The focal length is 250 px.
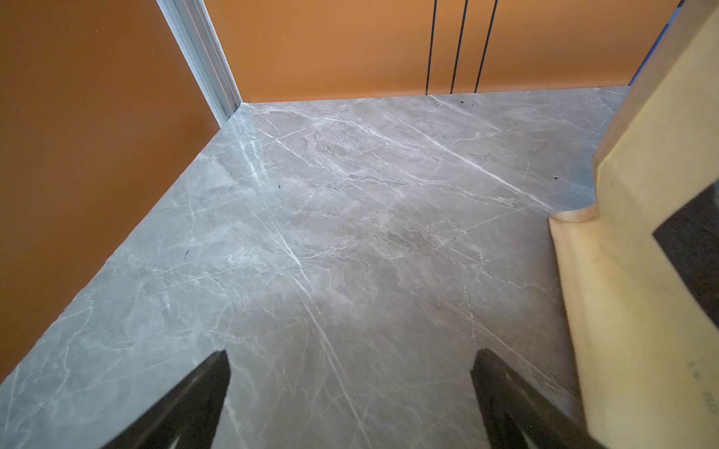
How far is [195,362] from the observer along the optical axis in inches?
6.53

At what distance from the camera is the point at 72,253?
234 millimetres

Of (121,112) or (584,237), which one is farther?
(121,112)

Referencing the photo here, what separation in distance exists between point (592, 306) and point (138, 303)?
320mm

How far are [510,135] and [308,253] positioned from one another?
25.8cm

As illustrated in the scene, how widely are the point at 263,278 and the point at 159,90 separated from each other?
0.988 feet

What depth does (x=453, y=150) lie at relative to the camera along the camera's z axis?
0.931ft

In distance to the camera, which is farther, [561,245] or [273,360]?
[561,245]

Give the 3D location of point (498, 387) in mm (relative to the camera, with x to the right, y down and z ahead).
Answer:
(44, 48, 81)

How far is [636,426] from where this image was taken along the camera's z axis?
0.414ft

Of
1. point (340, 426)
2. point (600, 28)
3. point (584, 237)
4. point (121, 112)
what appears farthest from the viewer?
point (600, 28)

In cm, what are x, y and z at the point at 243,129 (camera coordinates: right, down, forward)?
(-16.5, -12.7, 35.6)

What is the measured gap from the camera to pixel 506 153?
272mm

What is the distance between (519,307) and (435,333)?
59 millimetres

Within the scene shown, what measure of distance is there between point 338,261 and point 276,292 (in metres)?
0.052

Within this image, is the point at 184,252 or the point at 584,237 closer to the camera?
the point at 584,237

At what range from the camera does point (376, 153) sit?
0.292 m

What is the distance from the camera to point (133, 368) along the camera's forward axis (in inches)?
6.53

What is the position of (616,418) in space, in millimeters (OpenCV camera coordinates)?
(125, 89, 129)

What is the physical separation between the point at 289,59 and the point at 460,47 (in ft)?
0.826

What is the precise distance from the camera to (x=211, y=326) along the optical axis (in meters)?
0.180

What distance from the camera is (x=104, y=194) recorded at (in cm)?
26.1

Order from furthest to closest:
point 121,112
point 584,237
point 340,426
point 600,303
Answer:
point 121,112 > point 584,237 > point 600,303 > point 340,426
